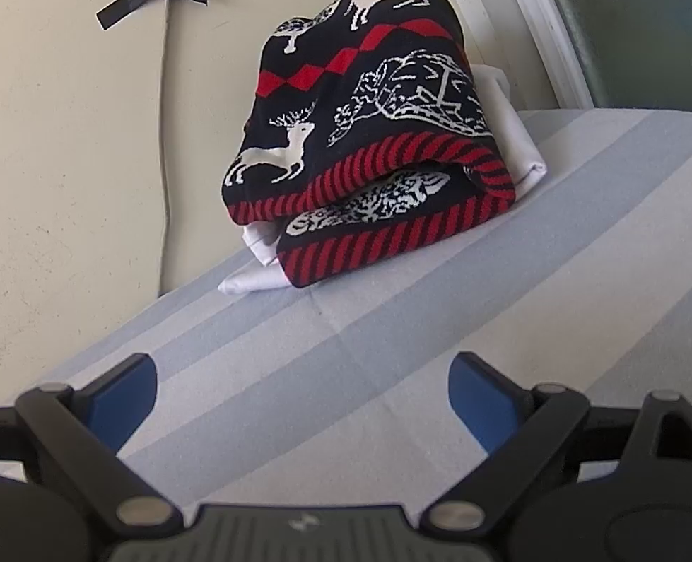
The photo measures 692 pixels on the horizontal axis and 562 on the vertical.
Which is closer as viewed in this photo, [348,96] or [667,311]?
[667,311]

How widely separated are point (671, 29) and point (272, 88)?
317 mm

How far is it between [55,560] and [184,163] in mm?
438

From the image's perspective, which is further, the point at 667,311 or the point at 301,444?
the point at 301,444

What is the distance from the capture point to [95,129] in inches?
16.11

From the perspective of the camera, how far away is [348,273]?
297 millimetres

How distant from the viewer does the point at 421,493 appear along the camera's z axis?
0.141 m

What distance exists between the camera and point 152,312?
43.5 centimetres

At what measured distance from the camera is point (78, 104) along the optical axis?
398 mm

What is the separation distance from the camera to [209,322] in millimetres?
342

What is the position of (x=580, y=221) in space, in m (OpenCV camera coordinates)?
(0.102, -0.024, 0.210)

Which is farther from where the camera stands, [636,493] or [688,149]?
[688,149]

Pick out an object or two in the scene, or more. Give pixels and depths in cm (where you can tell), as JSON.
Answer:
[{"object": "cable", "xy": [164, 136]}, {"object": "folded white garment", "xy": [514, 136], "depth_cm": 27.2}, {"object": "striped blue sheet", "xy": [632, 276], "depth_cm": 16.6}]

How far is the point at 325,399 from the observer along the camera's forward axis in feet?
0.672

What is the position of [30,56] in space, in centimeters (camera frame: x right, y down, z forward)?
(-27.8, -19.6, 36.9)

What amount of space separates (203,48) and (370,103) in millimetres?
214

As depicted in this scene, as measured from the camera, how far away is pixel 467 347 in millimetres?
188

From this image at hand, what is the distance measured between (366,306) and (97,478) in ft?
0.646
